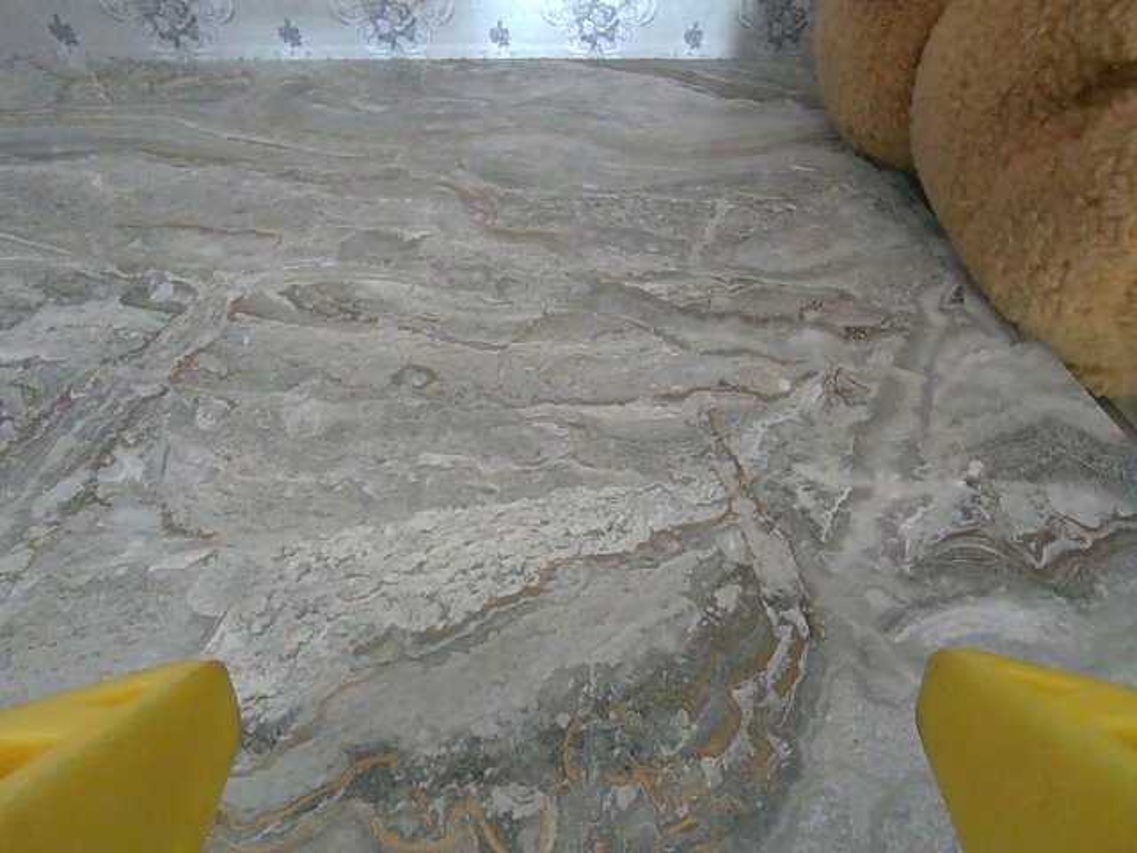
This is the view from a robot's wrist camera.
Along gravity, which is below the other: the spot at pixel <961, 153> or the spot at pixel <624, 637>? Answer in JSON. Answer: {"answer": "spot at pixel <624, 637>"}
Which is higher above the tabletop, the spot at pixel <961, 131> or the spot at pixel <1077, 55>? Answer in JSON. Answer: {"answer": "spot at pixel <1077, 55>"}
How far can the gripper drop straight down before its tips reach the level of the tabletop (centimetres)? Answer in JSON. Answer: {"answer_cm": 6.9}
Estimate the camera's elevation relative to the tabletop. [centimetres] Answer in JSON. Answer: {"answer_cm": 16.2}
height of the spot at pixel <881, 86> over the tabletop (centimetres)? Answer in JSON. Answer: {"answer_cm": 4.3}
